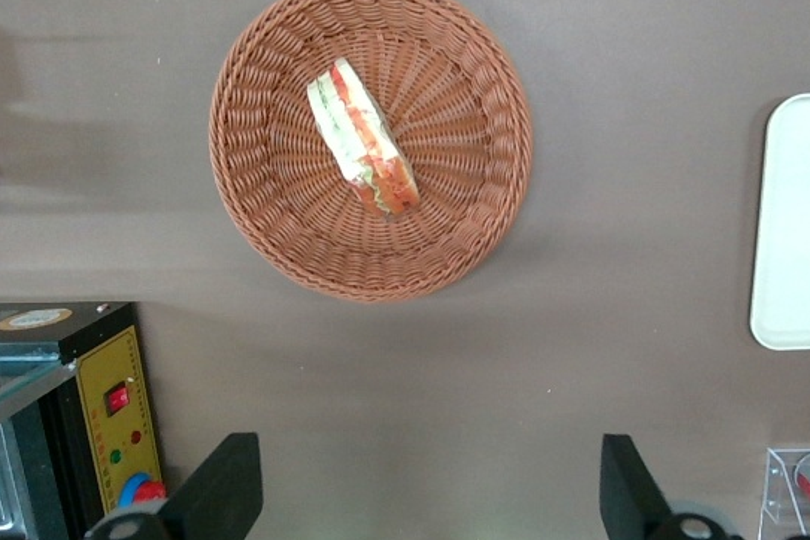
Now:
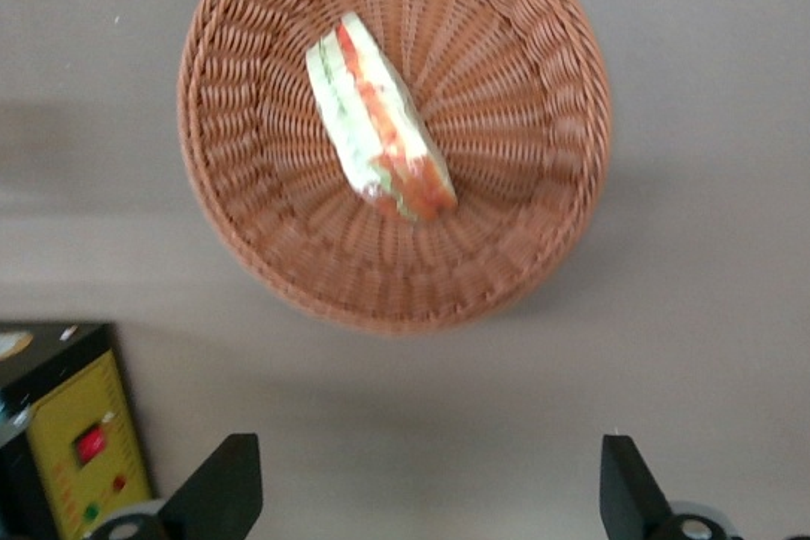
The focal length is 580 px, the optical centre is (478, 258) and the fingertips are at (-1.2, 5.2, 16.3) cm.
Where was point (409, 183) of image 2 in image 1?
[385, 178]
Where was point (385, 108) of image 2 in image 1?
[367, 124]
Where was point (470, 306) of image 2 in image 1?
[429, 279]
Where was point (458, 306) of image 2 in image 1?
[420, 279]
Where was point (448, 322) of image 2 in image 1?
[412, 291]
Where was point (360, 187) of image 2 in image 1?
[349, 179]
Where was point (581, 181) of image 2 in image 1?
[511, 182]
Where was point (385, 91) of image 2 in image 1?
[367, 113]
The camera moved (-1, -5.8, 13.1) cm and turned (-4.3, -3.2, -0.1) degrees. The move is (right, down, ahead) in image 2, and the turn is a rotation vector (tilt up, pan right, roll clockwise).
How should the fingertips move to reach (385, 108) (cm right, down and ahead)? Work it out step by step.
Same point in image 1: (367, 124)
Lens distortion: small
With the camera's turn undone = (367, 124) rotated by (4.3, 3.2, 0.1) degrees = (399, 79)
Shift in y = 79 − 108 = -29 px
Pixels from centre = 79 − 258 = -179 px
Depth = (focal length × move down − pixels from centre × move ahead) ÷ shift = (580 × (-5.8) − (-179) × 13.1) ÷ (-29) = (-3364 − (-2344.9)) ÷ (-29) = -1019.1 ÷ (-29) = 35.1 cm
Right of the camera = (x − centre x) × depth ÷ focal length = (385 − 478) × 35.1 ÷ 580 = -5.6 cm
Down from the camera = (y − centre y) × depth ÷ focal length = (108 − 258) × 35.1 ÷ 580 = -9.1 cm
Offset = (right, down, depth) − fingertips = (-5.6, -9.1, 35.1) − (-1.2, 5.2, 16.3) = (-4.4, -14.3, 18.8) cm
Between the fingers? no
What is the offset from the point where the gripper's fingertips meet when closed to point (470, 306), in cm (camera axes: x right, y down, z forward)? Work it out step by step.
Same point in image 1: (429, 279)
Lens distortion: small
With the camera's turn undone = (429, 279) rotated by (4.3, 3.2, 0.1) degrees = (462, 235)
Shift in y = 235 − 306 = -71 px
Pixels from centre = 235 − 258 = -23 px
Depth = (focal length × move down − pixels from centre × move ahead) ÷ shift = (580 × (-5.8) − (-23) × 13.1) ÷ (-71) = (-3364 − (-301.3)) ÷ (-71) = -3062.7 ÷ (-71) = 43.1 cm
Right of the camera = (x − centre x) × depth ÷ focal length = (470 − 478) × 43.1 ÷ 580 = -0.6 cm
Down from the camera = (y − centre y) × depth ÷ focal length = (306 − 258) × 43.1 ÷ 580 = 3.6 cm
Offset = (right, down, depth) − fingertips = (-0.6, 3.6, 43.1) − (-1.2, 5.2, 16.3) = (0.6, -1.6, 26.8) cm
Between the fingers? no
